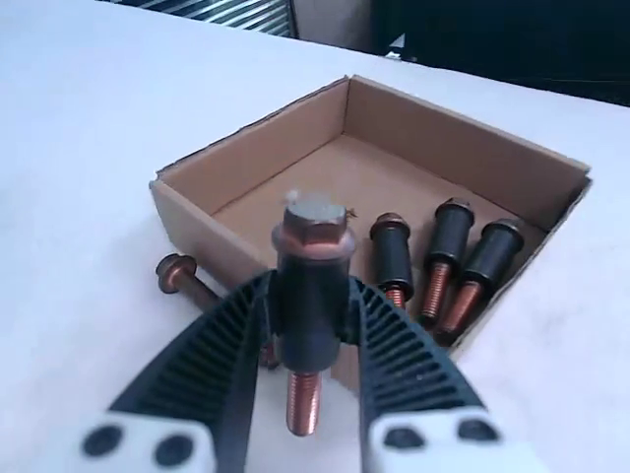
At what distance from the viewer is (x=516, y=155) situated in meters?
0.248

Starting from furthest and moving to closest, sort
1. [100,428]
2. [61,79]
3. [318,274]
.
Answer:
[61,79], [318,274], [100,428]

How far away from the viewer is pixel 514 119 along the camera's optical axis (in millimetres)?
341

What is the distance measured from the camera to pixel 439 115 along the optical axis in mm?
268

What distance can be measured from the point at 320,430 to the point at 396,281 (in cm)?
7.2

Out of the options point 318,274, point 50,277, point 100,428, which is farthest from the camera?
point 50,277

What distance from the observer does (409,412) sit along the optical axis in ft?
0.272

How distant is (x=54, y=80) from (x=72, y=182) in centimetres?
18.9

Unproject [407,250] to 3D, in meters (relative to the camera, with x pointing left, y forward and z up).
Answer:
(-0.049, 0.224, -0.011)

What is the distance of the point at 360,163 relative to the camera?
12.00 inches

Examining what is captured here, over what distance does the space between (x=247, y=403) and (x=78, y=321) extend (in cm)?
15.2

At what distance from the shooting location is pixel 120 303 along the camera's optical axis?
22.5 cm

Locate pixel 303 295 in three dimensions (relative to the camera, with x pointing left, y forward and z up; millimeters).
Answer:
(2, 118, -17)

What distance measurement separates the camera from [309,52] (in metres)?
0.444

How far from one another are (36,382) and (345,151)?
0.223 m

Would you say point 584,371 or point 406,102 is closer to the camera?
point 584,371

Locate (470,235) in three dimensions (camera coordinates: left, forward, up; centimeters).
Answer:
(-9.1, 25.4, -0.3)

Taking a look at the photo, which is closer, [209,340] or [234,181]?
[209,340]

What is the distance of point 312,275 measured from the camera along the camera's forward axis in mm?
115

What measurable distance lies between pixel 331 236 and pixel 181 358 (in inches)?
1.78

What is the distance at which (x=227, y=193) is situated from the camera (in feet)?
0.877

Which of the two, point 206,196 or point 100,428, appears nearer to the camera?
point 100,428

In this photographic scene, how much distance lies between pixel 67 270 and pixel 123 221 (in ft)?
0.140
